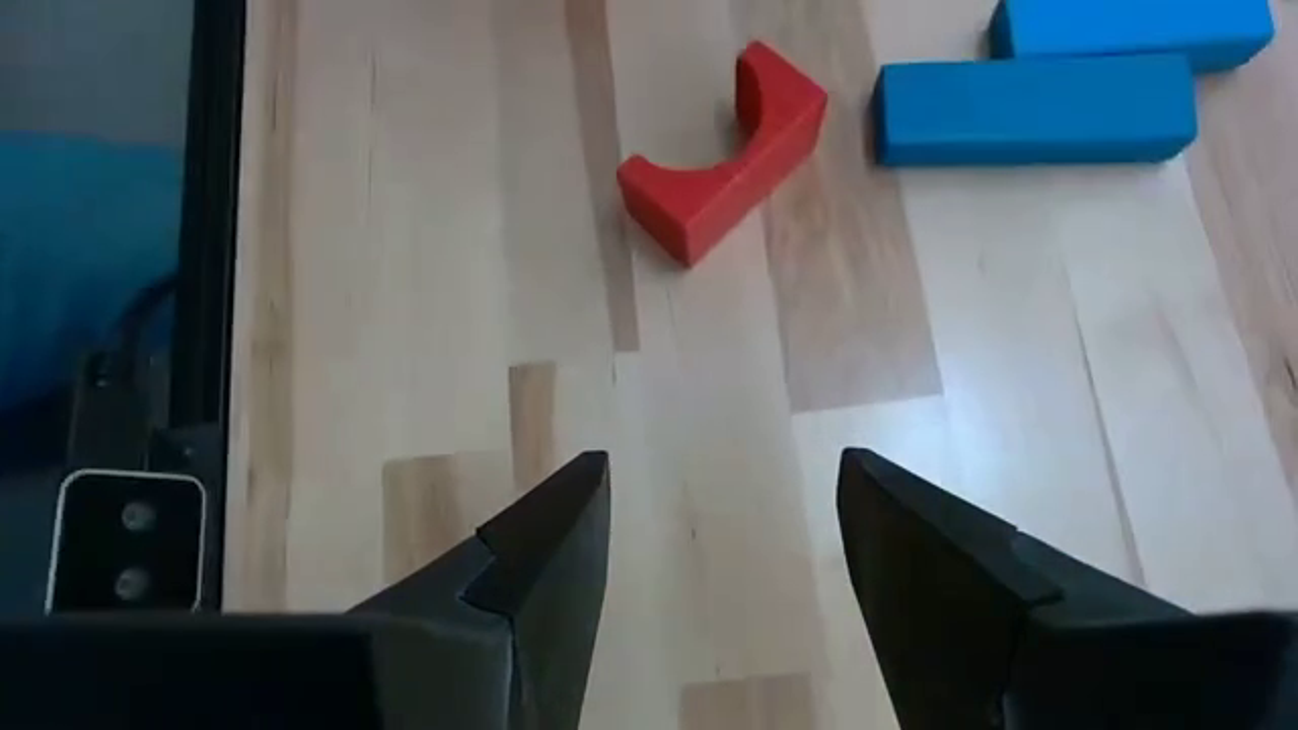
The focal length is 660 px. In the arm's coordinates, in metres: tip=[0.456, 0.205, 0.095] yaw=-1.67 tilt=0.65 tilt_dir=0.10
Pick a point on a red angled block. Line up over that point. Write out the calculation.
Red angled block: at (686, 203)
Spot straight below the gripper: (740, 514)
Error right in the image ≈ -0.012 m
Error up in the image ≈ 0.084 m
Image right, in the arm's axes = (cos(yaw), sin(yaw)) = (cos(-1.67), sin(-1.67)) = (-0.099, -0.995)
Image up, in the arm's axes = (-sin(yaw), cos(yaw)) = (0.995, -0.099)
Move = error right × image right + error up × image up = -0.012 × (-0.099, -0.995) + 0.084 × (0.995, -0.099) = (0.085, 0.004) m
New position = tip + move = (0.456, 0.205) + (0.085, 0.004) = (0.541, 0.209) m
Distance to move = √(0.085² + 0.004²) = 0.085 m
Lined up already (within 0.02 m)? 0.085 ≥ 0.02, so no
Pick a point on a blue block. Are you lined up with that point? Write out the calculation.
Blue block: at (1043, 110)
Spot straight below the gripper: (740, 514)
Error right in the image ≈ 0.095 m
Error up in the image ≈ 0.118 m
Image right, in the arm's axes = (cos(yaw), sin(yaw)) = (cos(-1.67), sin(-1.67)) = (-0.099, -0.995)
Image up, in the arm's axes = (-sin(yaw), cos(yaw)) = (0.995, -0.099)
Move = error right × image right + error up × image up = 0.095 × (-0.099, -0.995) + 0.118 × (0.995, -0.099) = (0.108, -0.106) m
New position = tip + move = (0.456, 0.205) + (0.108, -0.106) = (0.564, 0.099) m
Distance to move = √(0.108² + (-0.106)²) = 0.151 m
Lined up (within 0.02 m)? 0.151 ≥ 0.02, so no
